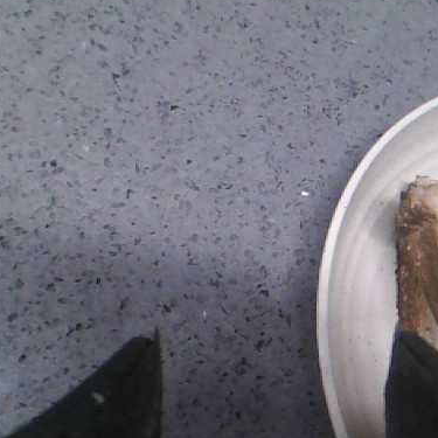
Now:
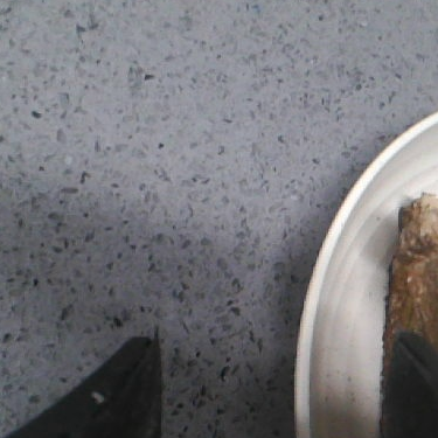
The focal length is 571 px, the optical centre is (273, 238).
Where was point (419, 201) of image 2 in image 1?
[415, 183]
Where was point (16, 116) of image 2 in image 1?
[71, 150]
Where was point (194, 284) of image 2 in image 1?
[227, 272]
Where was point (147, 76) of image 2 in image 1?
[173, 107]
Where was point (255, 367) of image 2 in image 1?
[285, 338]
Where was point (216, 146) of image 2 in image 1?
[235, 157]
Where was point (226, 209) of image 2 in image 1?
[248, 209]
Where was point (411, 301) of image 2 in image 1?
[413, 267]
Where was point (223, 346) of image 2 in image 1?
[257, 322]
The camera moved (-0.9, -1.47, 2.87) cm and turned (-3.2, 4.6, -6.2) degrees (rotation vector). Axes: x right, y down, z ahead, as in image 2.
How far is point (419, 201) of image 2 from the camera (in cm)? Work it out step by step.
Match in image 1: (415, 183)
Lens distortion: small
Without the rotation = (415, 183) rotated by (3.2, -4.6, 6.2) degrees = (375, 165)
Shift in x = 375 − 419 = -44 px
Pixels from centre = 375 − 273 = 102 px
Depth = (focal length × move right − pixels from centre × move ahead) ÷ shift = (571 × (-0.9) − 102 × 2.87) ÷ (-44) = (-513.9 − 292.74) ÷ (-44) = -806.64 ÷ (-44) = 18.3 cm
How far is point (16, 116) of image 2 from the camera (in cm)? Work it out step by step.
Match in image 1: (71, 150)
Lens distortion: small
Without the rotation = (71, 150) rotated by (3.2, -4.6, 6.2) degrees = (28, 89)
Shift in y = 89 − 116 = -27 px
Pixels from centre = 89 − 238 = -149 px
Depth = (focal length × move down − pixels from centre × move ahead) ÷ shift = (571 × (-1.47) − (-149) × 2.87) ÷ (-27) = (-839.37 − (-427.63)) ÷ (-27) = -411.74 ÷ (-27) = 15.2 cm
